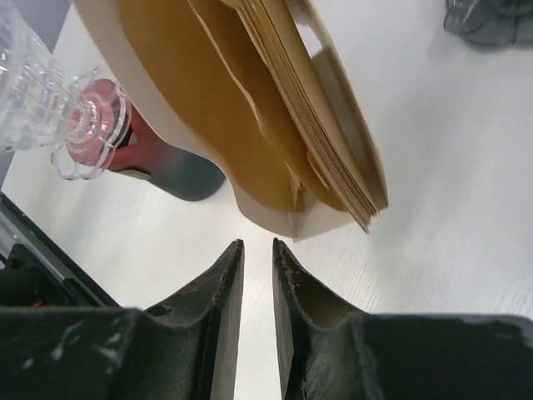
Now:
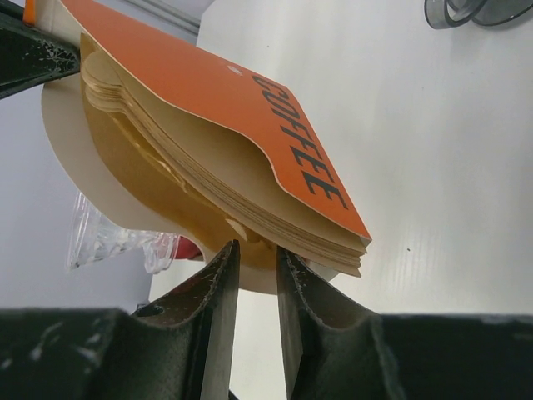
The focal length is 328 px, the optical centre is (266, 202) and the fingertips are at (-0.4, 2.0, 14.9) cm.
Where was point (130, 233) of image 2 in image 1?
[56, 129]
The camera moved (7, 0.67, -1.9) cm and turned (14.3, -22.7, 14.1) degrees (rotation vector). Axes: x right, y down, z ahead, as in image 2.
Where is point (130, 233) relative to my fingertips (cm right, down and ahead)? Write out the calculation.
Same point in image 1: (56, 129)
Lens distortion: small
With the camera's turn undone = (56, 129) rotated by (-14.3, 22.7, -14.1) degrees = (209, 247)
Shift in x = 209 − 130 = 79 px
Pixels from centre = 209 − 266 = -57 px
Depth = (focal length × move right − pixels from centre × move ahead) ÷ shift = (328 × 7 − (-57) × (-1.9)) ÷ 79 = (2296 − 108.3) ÷ 79 = 2187.7 ÷ 79 = 27.7 cm
Right of the camera = (x − centre x) × depth ÷ focal length = (130 − 266) × 27.7 ÷ 328 = -11.5 cm
Down from the camera = (y − centre y) × depth ÷ focal length = (233 − 202) × 27.7 ÷ 328 = 2.6 cm
From the fingertips = (right, down, depth) − fingertips = (-11.5, 2.6, 27.7) − (-0.4, 2.0, 14.9) = (-11.1, 0.6, 12.8) cm
Would closing now pinch that exact spot? no
